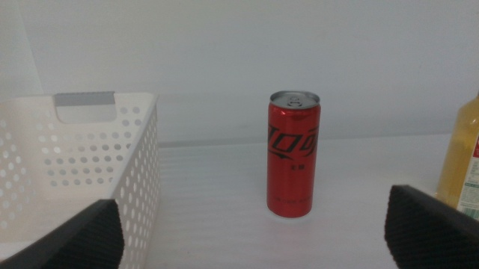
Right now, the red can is 24.1 cm from the gripper tips.
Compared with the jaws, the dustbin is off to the left.
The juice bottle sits 34.2 cm from the gripper's fingertips.
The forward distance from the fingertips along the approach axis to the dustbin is 28.2 cm.
